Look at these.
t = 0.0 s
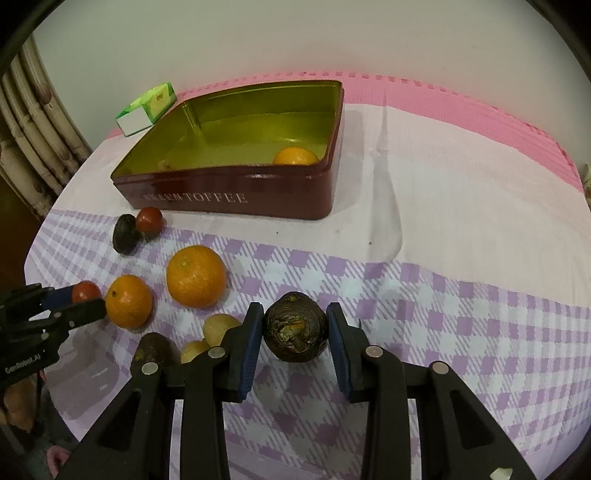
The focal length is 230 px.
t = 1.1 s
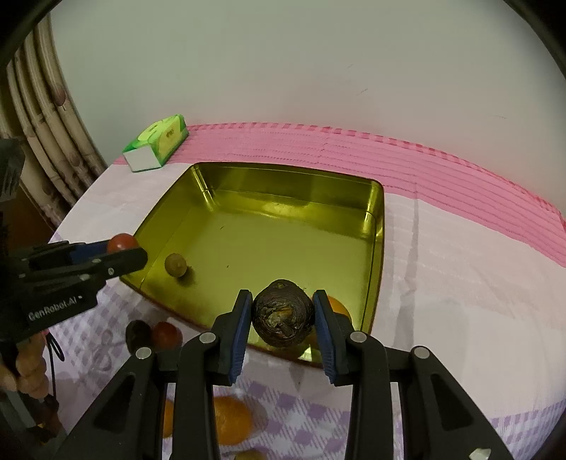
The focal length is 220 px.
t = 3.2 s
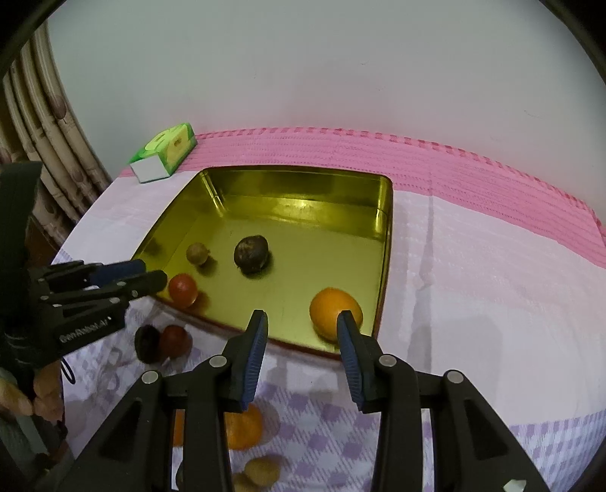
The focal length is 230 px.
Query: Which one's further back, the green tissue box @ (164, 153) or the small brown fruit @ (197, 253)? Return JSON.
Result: {"answer": "green tissue box"}
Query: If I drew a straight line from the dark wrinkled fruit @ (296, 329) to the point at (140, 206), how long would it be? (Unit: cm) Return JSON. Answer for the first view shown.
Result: {"answer_cm": 22.1}
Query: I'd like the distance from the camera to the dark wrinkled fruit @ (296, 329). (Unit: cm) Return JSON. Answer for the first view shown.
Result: {"answer_cm": 10.5}
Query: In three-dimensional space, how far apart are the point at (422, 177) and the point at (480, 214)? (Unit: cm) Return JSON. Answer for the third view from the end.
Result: {"answer_cm": 6.6}
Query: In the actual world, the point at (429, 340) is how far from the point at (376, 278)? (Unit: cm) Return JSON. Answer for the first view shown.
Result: {"answer_cm": 5.2}
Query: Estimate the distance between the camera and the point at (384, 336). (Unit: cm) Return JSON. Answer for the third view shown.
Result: {"answer_cm": 17.2}
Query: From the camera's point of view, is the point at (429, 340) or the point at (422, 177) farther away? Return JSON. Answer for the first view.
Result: {"answer": "point at (422, 177)"}
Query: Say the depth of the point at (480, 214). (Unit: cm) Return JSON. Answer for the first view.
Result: {"answer_cm": 15.1}
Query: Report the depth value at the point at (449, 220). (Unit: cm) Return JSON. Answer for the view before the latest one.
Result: {"answer_cm": 21.6}
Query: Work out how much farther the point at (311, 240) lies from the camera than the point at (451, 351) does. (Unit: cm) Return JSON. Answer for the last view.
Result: {"answer_cm": 8.9}
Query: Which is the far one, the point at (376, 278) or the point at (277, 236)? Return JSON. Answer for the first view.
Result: {"answer": "point at (277, 236)"}
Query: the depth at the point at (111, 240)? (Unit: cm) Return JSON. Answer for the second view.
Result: {"answer_cm": 14.5}
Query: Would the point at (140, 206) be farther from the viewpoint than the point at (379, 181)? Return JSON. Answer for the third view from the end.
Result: {"answer": true}
